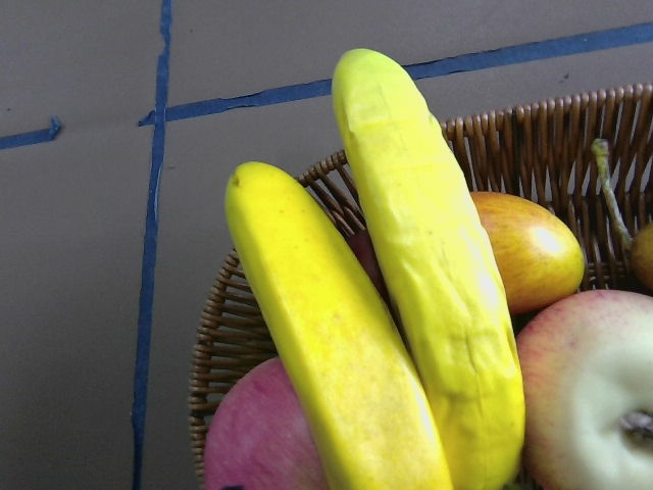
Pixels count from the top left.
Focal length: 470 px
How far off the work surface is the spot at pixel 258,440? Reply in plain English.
It's 89 millimetres up.
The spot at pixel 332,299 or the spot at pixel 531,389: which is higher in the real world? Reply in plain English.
It's the spot at pixel 332,299.
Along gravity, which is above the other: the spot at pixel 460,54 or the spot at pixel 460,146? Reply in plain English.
It's the spot at pixel 460,146.
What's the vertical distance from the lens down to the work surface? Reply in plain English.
The camera is at 246 millimetres.
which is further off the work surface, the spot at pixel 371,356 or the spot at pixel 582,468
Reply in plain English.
It's the spot at pixel 371,356.
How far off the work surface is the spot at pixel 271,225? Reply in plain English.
It's 94 millimetres up.
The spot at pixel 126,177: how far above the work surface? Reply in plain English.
Its height is 0 millimetres.
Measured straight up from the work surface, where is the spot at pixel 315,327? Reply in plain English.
Its height is 105 millimetres.
